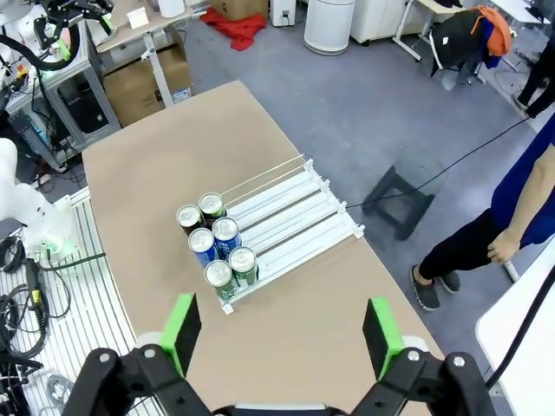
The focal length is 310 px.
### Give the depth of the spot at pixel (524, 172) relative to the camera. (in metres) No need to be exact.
0.72 metres

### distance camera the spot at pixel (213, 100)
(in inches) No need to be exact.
38 inches

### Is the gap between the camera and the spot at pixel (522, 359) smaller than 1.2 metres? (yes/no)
yes

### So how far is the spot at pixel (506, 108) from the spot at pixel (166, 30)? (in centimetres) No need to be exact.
314 centimetres

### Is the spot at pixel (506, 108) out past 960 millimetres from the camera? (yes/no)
yes

